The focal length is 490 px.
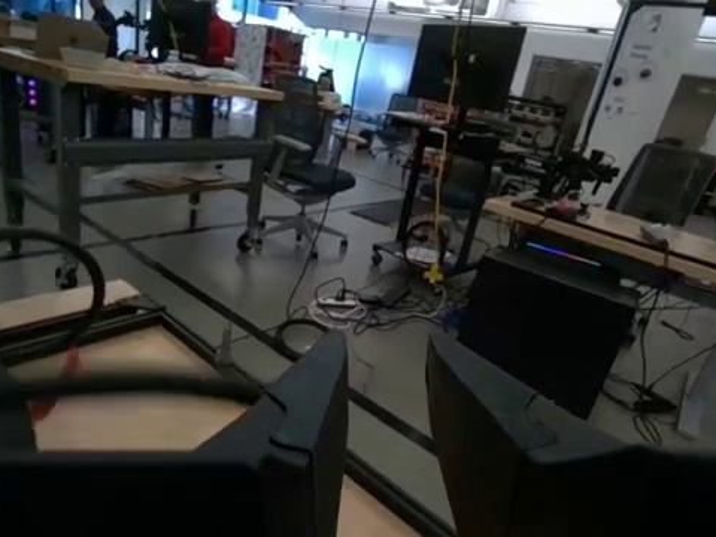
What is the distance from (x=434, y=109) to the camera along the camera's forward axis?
304.6cm

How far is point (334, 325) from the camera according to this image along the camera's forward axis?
2492 millimetres

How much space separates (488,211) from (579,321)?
772 mm

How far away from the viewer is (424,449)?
5.786ft

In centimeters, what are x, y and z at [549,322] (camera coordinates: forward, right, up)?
(205.1, 79.2, -22.6)

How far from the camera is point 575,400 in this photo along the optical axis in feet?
6.724

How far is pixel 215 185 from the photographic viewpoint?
3083mm

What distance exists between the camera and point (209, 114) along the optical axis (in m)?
3.100

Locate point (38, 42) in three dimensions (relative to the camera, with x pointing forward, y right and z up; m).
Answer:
(2.198, -1.510, 1.067)

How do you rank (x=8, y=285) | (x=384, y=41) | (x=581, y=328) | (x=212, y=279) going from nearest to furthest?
(x=581, y=328) → (x=8, y=285) → (x=212, y=279) → (x=384, y=41)

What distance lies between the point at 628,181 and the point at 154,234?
3.243 m

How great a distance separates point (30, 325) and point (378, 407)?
4.651 feet

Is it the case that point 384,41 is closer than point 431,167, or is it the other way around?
point 431,167

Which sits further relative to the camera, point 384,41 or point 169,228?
point 384,41

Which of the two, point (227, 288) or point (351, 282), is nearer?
point (227, 288)

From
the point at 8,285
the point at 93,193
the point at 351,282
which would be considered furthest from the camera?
the point at 351,282

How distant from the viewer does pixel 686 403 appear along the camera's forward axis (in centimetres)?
238.2

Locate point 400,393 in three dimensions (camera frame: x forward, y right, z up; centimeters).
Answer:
(205.6, 17.6, -52.5)

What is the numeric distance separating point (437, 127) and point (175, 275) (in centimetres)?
173.9

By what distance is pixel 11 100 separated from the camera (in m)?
2.475

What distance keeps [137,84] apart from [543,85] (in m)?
4.002

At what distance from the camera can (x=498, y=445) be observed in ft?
0.213

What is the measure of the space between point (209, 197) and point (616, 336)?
3393mm
